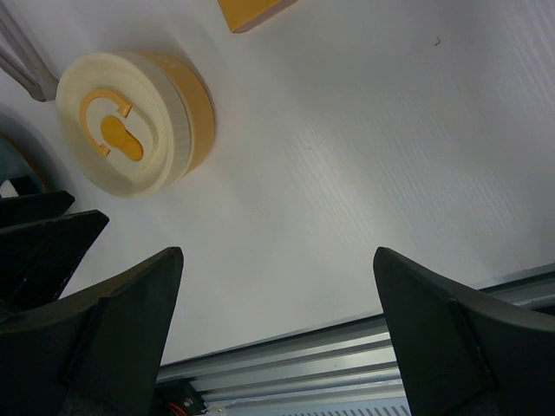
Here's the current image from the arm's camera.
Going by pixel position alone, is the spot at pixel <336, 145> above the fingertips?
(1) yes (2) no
1
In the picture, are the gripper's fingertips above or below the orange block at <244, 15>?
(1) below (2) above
1
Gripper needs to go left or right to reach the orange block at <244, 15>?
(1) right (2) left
2
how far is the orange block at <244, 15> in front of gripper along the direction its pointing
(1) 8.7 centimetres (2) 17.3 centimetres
2
